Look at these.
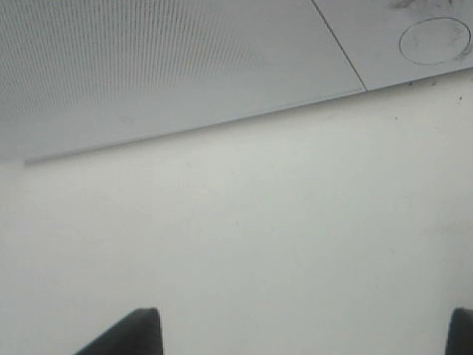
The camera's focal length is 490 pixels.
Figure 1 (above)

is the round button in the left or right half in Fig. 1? right
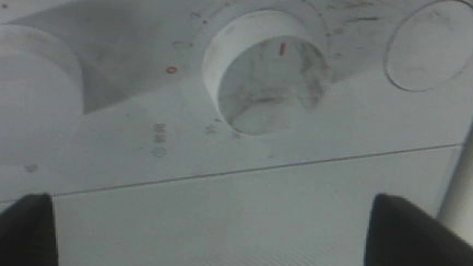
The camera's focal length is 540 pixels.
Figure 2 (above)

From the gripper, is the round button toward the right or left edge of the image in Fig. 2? left
